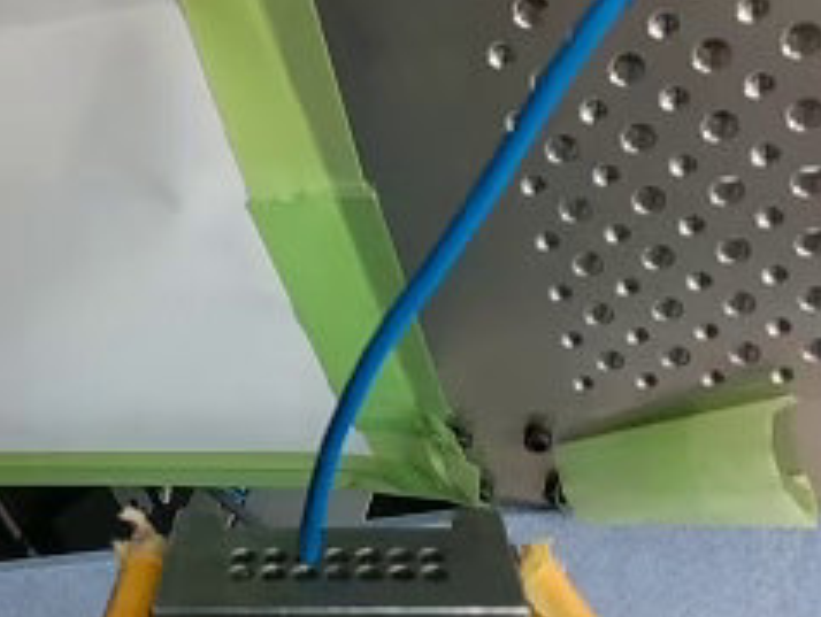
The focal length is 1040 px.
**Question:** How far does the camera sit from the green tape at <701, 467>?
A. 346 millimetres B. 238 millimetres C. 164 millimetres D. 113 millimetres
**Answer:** A

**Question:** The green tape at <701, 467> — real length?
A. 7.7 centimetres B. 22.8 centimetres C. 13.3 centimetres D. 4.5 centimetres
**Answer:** A

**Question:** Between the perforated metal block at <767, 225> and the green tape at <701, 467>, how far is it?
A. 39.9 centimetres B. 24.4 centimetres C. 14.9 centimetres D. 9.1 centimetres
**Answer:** D

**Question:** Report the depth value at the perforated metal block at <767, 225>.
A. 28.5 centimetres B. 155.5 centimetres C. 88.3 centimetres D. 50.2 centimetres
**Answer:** A

